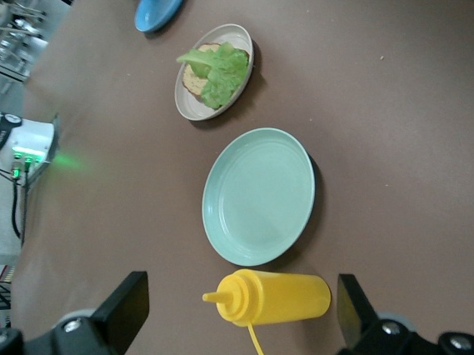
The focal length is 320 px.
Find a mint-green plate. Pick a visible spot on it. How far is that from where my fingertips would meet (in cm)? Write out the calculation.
Where the fingertips would meet: pixel (245, 280), depth ≈ 16.4 cm
Mint-green plate: pixel (258, 198), depth ≈ 47.3 cm
Ahead = object depth - fingertip depth = 47.3 - 16.4 = 30.9 cm
Right of the fingertips ≈ -0.2 cm
Down from the fingertips ≈ -0.8 cm
Total distance = √(ahead² + right² + down²) = √(30.9² + (-0.2)² + (-0.8)²) = 30.9 cm
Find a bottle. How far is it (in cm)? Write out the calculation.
Location: (251, 298)
Opposite edges: (266, 272), (266, 323)
Span in the image = 323 - 272 = 51 px
True span ≈ 4.3 cm
Depth = focal length · true span / span in the image = 320 · 4.3 / 51 = 27.0 cm
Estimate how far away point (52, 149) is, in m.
1.030
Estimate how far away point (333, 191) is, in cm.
41.5
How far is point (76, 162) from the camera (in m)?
0.899
